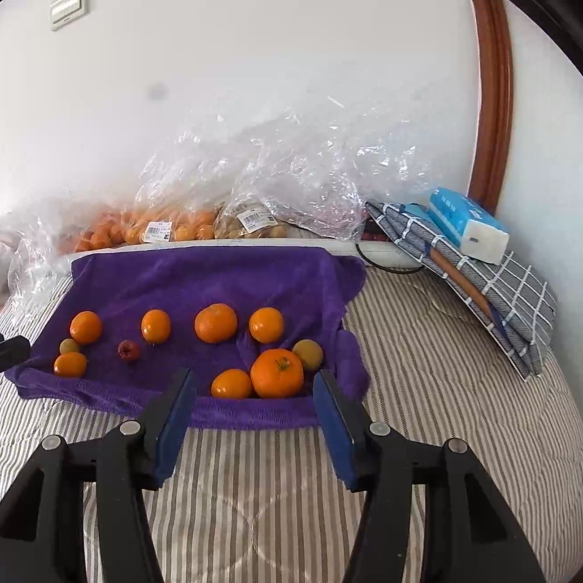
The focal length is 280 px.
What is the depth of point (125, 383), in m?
0.245
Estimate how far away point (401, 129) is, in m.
0.377
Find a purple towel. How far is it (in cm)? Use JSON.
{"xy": [204, 277], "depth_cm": 34.3}
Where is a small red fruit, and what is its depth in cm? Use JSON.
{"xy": [128, 350], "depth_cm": 25.9}
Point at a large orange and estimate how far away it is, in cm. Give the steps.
Position in the image: (277, 372)
Edges: (250, 373), (303, 373)
Span in pixels = 303 - 250 = 53 px
Actual span ~ 4.2 cm
Distance = focal length * actual span / span in pixels = 280 * 4.2 / 53 = 22.2 cm
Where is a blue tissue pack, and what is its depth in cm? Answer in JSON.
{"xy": [466, 223], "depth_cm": 28.5}
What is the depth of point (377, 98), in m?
0.347
